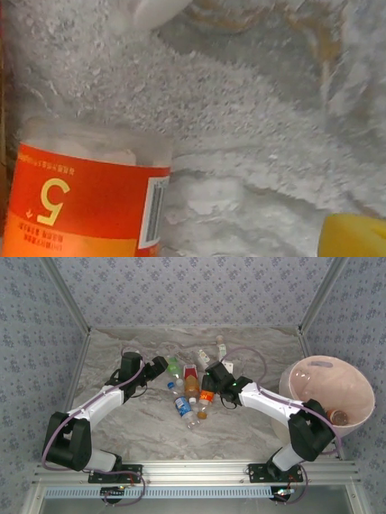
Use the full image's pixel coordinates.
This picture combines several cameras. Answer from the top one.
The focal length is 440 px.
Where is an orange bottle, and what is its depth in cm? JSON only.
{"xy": [86, 242], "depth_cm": 13.9}
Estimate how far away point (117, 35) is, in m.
0.22
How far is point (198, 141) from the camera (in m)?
0.20
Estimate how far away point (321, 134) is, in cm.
18.8
